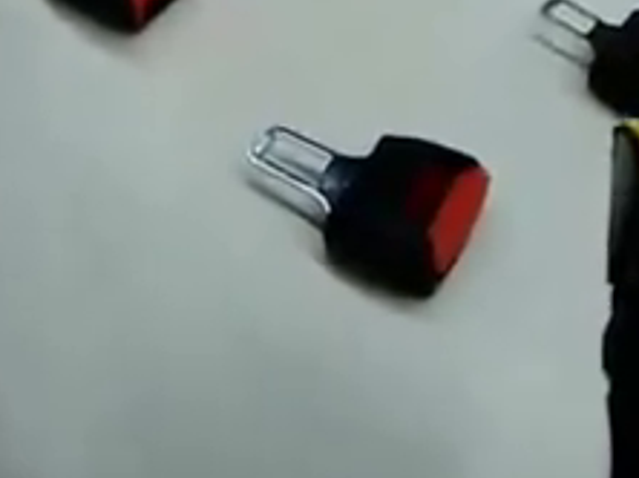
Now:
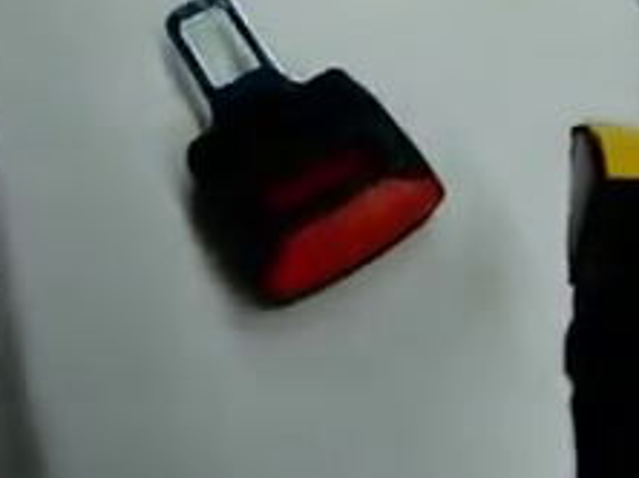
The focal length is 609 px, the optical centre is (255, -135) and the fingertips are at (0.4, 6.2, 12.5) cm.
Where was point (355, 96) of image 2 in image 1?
[410, 142]
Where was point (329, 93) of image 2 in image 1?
[394, 147]
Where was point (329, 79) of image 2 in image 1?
[385, 143]
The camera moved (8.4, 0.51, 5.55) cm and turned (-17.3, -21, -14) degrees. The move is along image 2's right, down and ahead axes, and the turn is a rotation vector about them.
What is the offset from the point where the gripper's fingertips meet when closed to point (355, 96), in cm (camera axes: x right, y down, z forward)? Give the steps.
In image 1: (410, 142)
Lens distortion: significant, but it mostly cancels in the depth
Corrected for the turn = (410, 142) rotated by (17.3, 21, 14) degrees = (594, 24)
Parallax in x = 594 − 355 = 239 px
Pixels from centre = 594 − 255 = 339 px
Depth = (focal length × move right − pixels from centre × move ahead) ÷ parallax = (609 × 8.4 − 339 × 5.55) ÷ 239 = (5115.6 − 1881.45) ÷ 239 = 3234.15 ÷ 239 = 13.5 cm
Right of the camera ≈ 2.4 cm
Down from the camera ≈ 5.5 cm
Offset = (right, down, depth) − fingertips = (2.4, 5.5, 13.5) − (0.4, 6.2, 12.5) = (2.0, -0.7, 1.0) cm
Would the fingertips close on that exact spot? maybe
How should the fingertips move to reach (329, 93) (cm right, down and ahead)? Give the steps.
In image 1: (394, 147)
Lens distortion: significant, but it mostly cancels in the depth
Corrected for the turn = (394, 147) rotated by (17.3, 21, 14) degrees = (574, 22)
Parallax in x = 574 − 329 = 245 px
Pixels from centre = 574 − 255 = 319 px
Depth = (focal length × move right − pixels from centre × move ahead) ÷ parallax = (609 × 8.4 − 319 × 5.55) ÷ 245 = (5115.6 − 1770.45) ÷ 245 = 3345.15 ÷ 245 = 13.7 cm
Right of the camera ≈ 1.7 cm
Down from the camera ≈ 5.4 cm
Offset = (right, down, depth) − fingertips = (1.7, 5.4, 13.7) − (0.4, 6.2, 12.5) = (1.3, -0.8, 1.2) cm
Would the fingertips close on that exact spot? maybe
